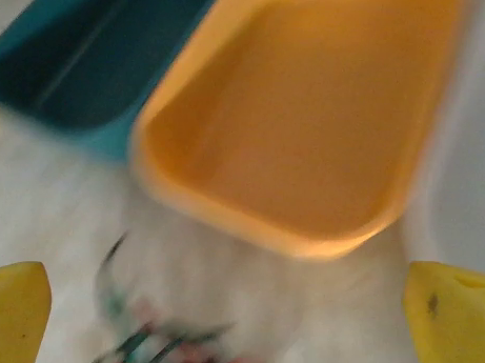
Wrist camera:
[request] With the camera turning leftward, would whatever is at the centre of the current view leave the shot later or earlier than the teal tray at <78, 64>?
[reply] earlier
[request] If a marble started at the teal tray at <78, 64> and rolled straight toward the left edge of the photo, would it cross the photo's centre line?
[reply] no
